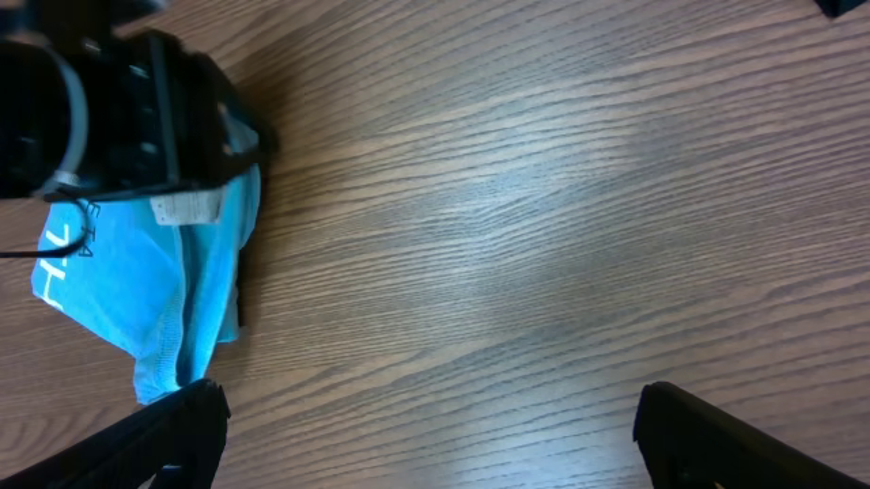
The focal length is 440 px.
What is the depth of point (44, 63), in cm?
16.5
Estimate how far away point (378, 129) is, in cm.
32.7
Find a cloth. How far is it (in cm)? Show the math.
Position in the image: (143, 285)
Endpoints: (99, 336), (259, 179)
Apparent size = √((259 - 99)² + (336 - 179)²) = 224 px
True size ≈ 16.4 cm
Distance from the camera = focal length · true size / apparent size = 440 · 16.4 / 224 = 32.2 cm
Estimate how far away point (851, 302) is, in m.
0.26
